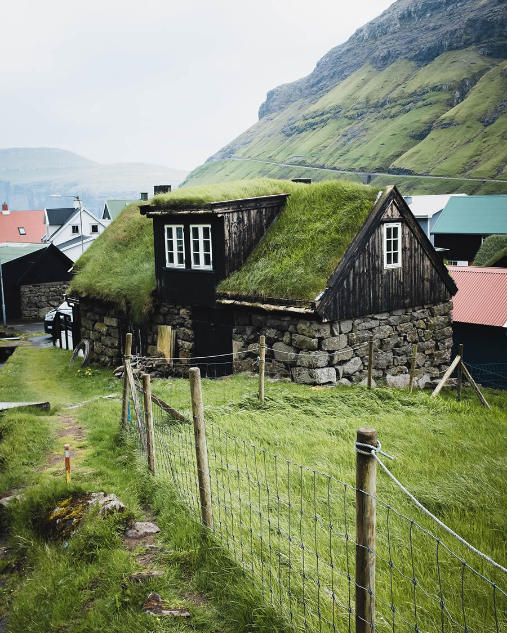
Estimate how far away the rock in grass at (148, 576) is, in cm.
547.3
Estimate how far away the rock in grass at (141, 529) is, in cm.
646.5
